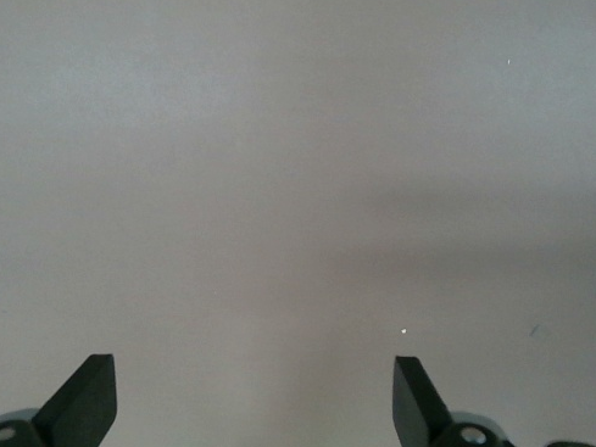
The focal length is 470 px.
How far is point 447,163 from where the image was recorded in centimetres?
64.4

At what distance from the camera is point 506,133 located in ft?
2.09

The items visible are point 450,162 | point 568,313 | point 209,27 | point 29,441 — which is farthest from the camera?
point 568,313

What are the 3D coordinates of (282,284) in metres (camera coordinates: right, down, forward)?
(-0.023, 0.086, 0.675)

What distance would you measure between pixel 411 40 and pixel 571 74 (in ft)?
0.71

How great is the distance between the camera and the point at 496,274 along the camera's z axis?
0.68 meters

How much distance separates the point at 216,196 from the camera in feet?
2.12

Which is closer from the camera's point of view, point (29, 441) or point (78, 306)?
point (29, 441)

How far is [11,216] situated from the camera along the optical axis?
25.58 inches

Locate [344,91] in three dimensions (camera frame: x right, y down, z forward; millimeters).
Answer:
(61, -175, 622)

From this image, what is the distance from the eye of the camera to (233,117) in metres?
0.63

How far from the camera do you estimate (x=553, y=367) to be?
70.7cm

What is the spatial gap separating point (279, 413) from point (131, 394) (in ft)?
0.74

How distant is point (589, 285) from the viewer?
26.85 inches

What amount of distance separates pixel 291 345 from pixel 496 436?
60.3 centimetres

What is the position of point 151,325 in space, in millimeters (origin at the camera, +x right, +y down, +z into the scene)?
(-213, 148, 685)

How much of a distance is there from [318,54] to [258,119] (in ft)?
0.38

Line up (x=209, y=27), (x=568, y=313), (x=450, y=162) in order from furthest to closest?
1. (x=568, y=313)
2. (x=450, y=162)
3. (x=209, y=27)

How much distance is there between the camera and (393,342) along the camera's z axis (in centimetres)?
69.5

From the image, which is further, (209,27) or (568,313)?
(568,313)

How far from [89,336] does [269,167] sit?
14.33 inches

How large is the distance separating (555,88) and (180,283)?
0.57 m

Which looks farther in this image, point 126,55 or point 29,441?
point 126,55
